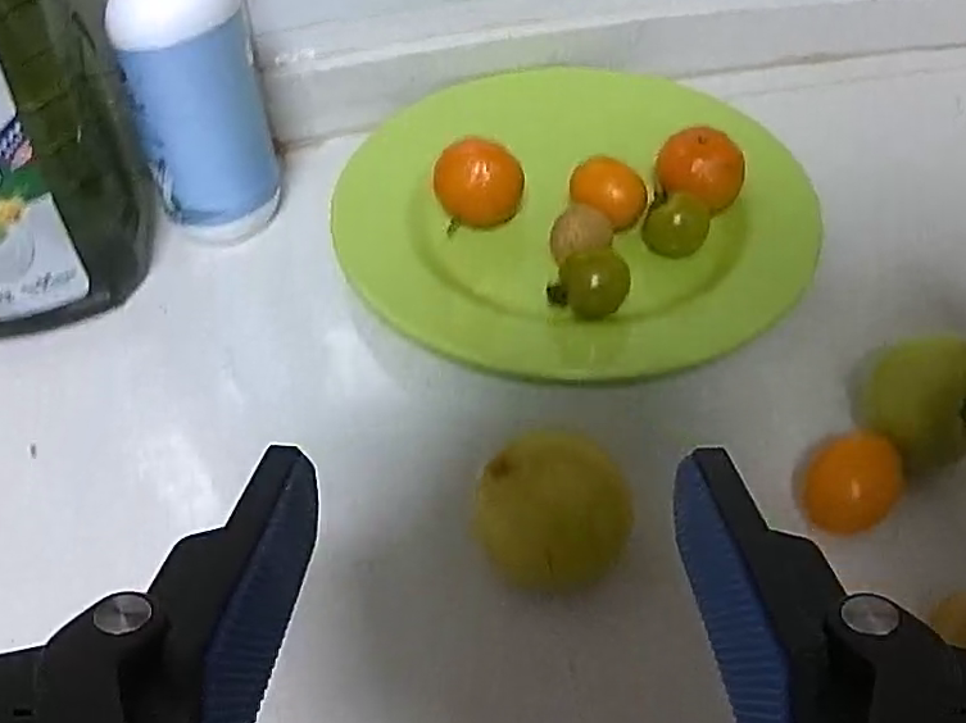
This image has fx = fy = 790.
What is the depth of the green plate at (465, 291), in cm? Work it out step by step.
Actual span ≈ 21.9 cm
Edge pixels: (332, 224), (820, 224)
Span in the image = 820 - 332 = 488 px
Depth = focal length * actual span / span in the image = 790 * 21.9 / 488 = 35.5 cm
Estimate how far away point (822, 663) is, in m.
0.071
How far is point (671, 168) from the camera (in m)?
0.349
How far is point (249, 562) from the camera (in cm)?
8.9
